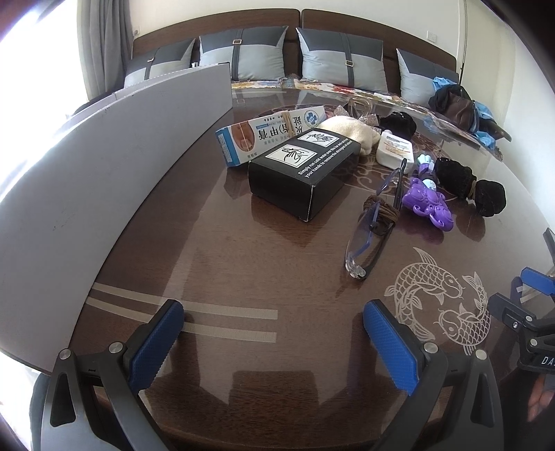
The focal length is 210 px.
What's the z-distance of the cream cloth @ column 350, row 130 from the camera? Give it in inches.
roughly 7.9 in
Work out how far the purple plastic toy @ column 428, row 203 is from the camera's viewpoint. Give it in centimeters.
roughly 15.0 cm
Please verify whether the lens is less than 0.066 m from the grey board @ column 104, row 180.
no
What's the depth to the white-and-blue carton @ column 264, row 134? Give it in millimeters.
roughly 198 mm
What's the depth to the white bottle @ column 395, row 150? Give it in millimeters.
roughly 220 mm
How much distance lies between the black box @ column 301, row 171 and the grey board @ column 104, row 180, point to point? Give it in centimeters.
roughly 15.4 cm
